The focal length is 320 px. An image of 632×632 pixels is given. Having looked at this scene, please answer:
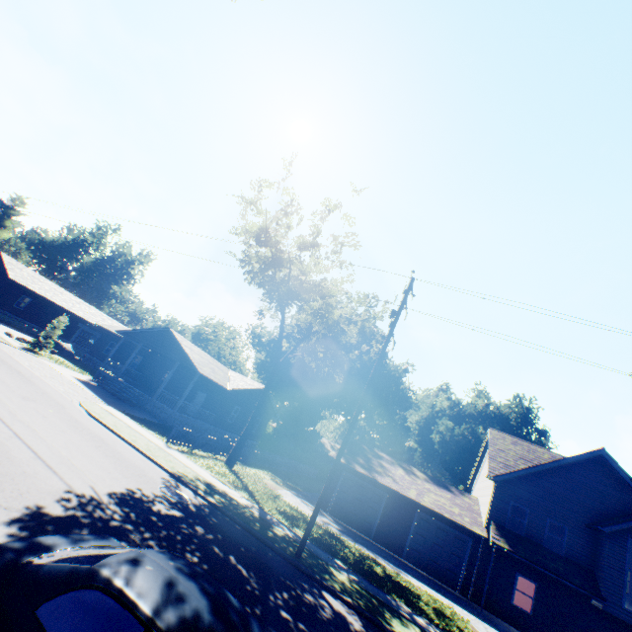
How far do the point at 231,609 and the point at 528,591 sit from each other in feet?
110

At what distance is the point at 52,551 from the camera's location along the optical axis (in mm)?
3568

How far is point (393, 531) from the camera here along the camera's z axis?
20969 mm

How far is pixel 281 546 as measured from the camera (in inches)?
433

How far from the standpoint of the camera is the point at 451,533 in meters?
20.2

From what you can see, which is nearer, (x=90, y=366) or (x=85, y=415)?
(x=85, y=415)

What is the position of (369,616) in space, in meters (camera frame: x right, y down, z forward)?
(1.56, 8.71, 9.15)

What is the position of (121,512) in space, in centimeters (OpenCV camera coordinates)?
(-488, 493, 795)

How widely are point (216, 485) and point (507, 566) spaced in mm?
17858

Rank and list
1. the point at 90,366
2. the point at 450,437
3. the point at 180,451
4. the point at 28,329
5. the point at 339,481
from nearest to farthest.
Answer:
the point at 180,451 → the point at 339,481 → the point at 90,366 → the point at 28,329 → the point at 450,437

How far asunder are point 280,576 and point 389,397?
47.5 meters

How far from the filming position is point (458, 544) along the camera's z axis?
65.0 ft

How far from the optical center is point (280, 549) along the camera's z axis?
10680 millimetres

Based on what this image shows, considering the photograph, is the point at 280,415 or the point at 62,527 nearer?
the point at 62,527

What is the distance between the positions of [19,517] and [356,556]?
45.9 ft

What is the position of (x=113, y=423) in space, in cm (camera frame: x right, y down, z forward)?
(-1014, 536, 1580)

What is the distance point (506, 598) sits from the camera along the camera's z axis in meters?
18.0

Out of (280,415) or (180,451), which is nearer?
(180,451)

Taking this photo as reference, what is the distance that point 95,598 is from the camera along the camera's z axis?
2.86 m

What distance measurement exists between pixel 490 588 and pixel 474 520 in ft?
10.8

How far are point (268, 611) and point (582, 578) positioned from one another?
2005 cm

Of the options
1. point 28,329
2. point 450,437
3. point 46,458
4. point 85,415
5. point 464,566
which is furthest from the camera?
point 450,437

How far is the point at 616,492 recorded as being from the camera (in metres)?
19.0
